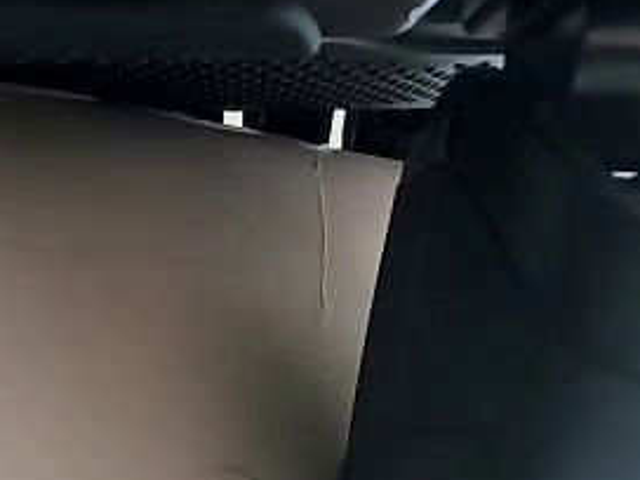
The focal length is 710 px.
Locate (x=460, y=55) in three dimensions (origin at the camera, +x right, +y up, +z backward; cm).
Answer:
(1.4, 1.8, -7.3)

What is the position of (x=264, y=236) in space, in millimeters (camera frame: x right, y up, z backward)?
(-7, 0, -90)

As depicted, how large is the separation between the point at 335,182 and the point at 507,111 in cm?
3.8

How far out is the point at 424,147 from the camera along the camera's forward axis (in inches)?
2.77

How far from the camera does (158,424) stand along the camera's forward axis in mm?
80

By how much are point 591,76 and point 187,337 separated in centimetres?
5.1

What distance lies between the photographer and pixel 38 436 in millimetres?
76

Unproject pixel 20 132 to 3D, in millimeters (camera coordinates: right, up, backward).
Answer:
(-35, 13, -80)

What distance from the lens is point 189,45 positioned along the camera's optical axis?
6.2cm

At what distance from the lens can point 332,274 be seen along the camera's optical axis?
9.3 cm

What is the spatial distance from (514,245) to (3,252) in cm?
5.5

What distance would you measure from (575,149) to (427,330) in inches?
0.88

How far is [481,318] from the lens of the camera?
63mm

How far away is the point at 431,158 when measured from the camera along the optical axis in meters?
0.069

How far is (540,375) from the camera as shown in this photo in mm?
60

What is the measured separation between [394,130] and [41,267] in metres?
0.048

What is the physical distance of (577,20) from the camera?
5.7 centimetres
